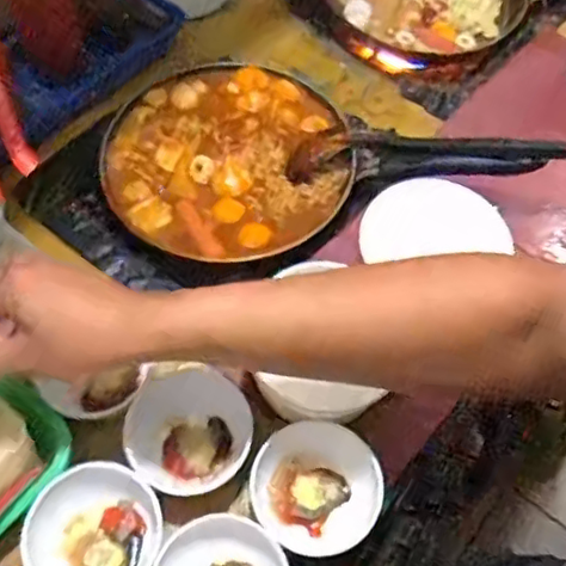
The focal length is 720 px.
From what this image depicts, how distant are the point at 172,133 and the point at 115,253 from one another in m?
0.134

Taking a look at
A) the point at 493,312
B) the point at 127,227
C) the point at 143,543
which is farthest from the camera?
the point at 127,227

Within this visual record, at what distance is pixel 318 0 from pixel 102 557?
2.106ft

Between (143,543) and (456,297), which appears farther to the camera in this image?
(143,543)

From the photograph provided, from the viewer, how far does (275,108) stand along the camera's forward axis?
0.712 m

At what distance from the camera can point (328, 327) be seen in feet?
1.474

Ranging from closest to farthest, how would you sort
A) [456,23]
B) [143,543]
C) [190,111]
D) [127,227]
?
[143,543], [127,227], [190,111], [456,23]

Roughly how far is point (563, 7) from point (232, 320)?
59.8cm

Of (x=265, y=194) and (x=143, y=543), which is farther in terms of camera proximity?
(x=265, y=194)

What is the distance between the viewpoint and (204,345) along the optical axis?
44.7cm

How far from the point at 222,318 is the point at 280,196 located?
0.244 meters

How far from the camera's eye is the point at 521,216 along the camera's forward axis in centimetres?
71.0

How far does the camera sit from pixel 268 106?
0.712 meters

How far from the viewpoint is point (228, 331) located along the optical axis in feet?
1.465

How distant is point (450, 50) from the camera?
31.31 inches

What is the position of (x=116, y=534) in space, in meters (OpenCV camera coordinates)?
(-0.123, 0.185, 0.539)

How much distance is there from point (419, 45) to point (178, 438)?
0.505 meters

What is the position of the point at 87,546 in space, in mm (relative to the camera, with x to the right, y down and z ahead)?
(-142, 191, 531)

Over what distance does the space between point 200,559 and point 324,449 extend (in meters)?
0.122

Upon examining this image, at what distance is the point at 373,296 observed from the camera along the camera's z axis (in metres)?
0.449

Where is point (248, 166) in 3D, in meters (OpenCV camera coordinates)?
(-0.032, -0.110, 0.674)

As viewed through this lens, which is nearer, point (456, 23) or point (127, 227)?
point (127, 227)

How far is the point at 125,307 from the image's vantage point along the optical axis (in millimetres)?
447
